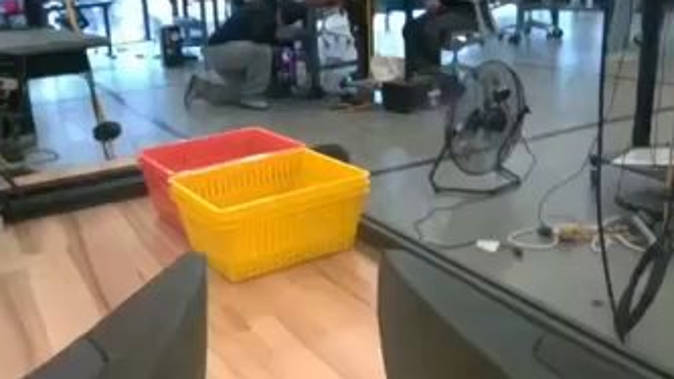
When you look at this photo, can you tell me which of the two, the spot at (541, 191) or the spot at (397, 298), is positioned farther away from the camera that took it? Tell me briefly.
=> My answer is the spot at (541, 191).
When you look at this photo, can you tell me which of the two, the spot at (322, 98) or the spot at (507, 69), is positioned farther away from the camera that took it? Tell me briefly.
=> My answer is the spot at (322, 98).
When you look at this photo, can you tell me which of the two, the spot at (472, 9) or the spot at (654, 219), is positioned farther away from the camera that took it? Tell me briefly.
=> My answer is the spot at (472, 9).
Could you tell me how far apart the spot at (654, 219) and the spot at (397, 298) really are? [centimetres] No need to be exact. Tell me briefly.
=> About 297 cm.
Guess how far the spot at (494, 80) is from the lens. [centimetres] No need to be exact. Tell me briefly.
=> 324 cm or so.
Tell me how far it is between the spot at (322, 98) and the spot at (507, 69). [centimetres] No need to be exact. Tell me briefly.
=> Best guess: 226 cm.
